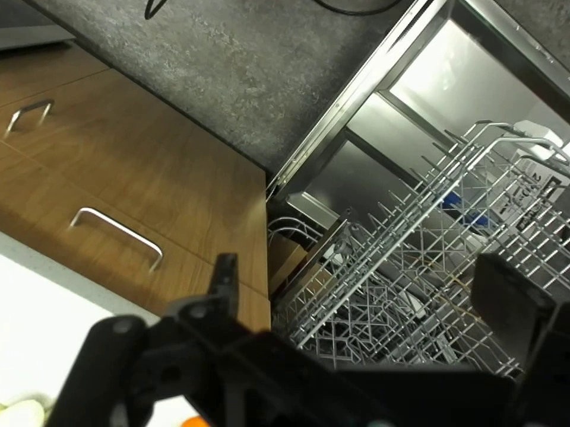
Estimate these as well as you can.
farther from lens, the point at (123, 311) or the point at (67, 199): the point at (67, 199)
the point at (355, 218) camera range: 28.9 inches
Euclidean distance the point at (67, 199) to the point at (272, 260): 20.2 inches
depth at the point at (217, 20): 45.4 inches
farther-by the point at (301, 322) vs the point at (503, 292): 20.6 inches
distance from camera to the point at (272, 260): 38.1 inches
